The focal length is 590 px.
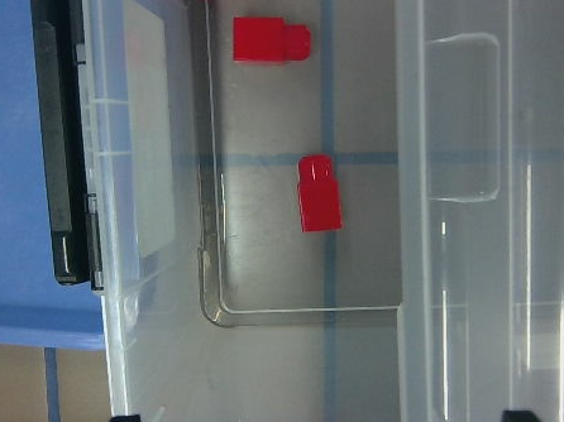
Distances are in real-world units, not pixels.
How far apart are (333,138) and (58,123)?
21.9 cm

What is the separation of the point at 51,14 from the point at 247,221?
221mm

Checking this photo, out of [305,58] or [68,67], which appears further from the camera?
[305,58]

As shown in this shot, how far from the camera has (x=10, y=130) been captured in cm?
47.1

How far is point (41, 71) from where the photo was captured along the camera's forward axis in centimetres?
32.3

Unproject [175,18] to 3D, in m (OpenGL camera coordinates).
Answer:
(-0.077, 0.139, -0.422)

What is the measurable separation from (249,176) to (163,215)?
106 mm

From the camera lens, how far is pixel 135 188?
337mm

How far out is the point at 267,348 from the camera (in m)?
0.491

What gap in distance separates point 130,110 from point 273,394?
0.282m

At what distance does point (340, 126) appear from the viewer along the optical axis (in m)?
0.467

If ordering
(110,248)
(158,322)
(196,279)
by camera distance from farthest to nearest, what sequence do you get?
(196,279) → (158,322) → (110,248)

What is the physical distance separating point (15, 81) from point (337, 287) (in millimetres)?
308

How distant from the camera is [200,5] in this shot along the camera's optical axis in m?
0.455

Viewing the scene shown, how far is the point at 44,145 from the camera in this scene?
1.081 feet

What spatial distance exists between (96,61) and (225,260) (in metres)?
0.221

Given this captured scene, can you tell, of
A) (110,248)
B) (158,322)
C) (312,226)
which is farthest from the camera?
(312,226)

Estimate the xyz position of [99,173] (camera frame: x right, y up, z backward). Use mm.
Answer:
(-96, 20, -308)

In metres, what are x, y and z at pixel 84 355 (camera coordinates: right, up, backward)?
(-0.169, -0.123, -0.496)

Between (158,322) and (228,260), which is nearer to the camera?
(158,322)

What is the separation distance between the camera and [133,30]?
338 millimetres

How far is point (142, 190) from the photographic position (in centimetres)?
34.6
